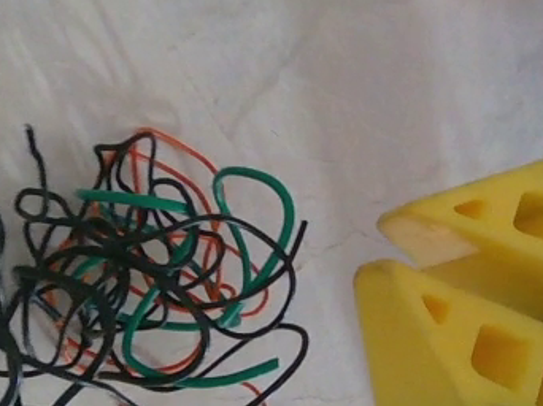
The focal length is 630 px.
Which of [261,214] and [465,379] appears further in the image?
[261,214]

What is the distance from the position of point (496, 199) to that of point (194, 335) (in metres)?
0.13

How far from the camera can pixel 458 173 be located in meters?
0.38

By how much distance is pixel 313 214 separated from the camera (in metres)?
0.28

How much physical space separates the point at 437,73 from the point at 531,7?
140mm

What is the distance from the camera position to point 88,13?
191 millimetres

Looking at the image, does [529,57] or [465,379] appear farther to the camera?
[529,57]

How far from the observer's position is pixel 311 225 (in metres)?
0.28

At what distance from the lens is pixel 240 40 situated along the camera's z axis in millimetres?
242

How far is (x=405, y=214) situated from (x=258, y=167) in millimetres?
121

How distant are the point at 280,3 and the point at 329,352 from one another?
0.16m

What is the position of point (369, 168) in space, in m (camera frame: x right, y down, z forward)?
(0.047, -0.016, 0.313)

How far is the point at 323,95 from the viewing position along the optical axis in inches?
11.09

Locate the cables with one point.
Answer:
(130, 200)

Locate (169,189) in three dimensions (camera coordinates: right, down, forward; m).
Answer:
(-0.036, -0.005, 0.219)

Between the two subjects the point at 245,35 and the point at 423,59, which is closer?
the point at 245,35

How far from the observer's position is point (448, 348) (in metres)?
0.12

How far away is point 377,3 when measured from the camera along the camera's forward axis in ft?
1.01
